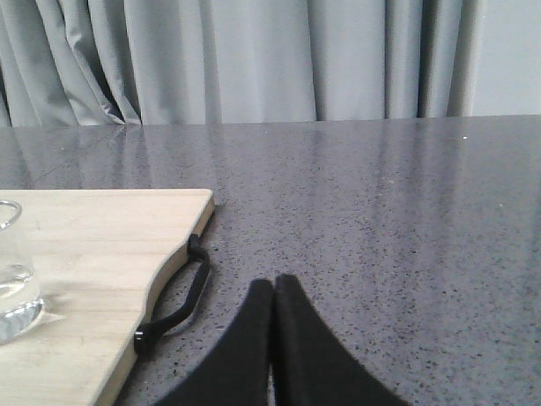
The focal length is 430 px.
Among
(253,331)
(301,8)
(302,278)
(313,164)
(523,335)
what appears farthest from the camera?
(301,8)

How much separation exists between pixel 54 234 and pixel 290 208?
0.634 feet

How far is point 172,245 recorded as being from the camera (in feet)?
0.997

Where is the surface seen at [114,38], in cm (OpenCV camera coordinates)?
(-24.0, -25.3, 66.5)

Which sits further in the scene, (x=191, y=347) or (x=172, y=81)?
(x=172, y=81)

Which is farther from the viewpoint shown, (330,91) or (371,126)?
(330,91)

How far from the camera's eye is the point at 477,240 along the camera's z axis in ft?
1.076

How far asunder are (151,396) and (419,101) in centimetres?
62.6

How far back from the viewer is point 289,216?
381mm

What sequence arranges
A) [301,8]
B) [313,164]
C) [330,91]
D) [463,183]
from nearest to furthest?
1. [463,183]
2. [313,164]
3. [301,8]
4. [330,91]

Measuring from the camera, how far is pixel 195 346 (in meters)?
0.238

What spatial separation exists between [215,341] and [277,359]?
0.501 feet

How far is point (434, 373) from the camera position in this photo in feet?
0.702

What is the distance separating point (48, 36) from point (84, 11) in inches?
2.98

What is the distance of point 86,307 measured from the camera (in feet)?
0.804

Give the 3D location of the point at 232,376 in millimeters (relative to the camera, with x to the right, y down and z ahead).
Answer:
(-6, 28, 72)

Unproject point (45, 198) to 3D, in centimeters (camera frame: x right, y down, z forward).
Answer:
(-20.5, -0.5, 39.9)

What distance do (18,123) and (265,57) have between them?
442 millimetres

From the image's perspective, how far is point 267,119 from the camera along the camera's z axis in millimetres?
706

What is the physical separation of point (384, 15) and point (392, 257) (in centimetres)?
45.8

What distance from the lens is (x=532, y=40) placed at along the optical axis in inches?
24.73

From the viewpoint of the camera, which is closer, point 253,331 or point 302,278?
point 253,331

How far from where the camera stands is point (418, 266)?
0.299 meters
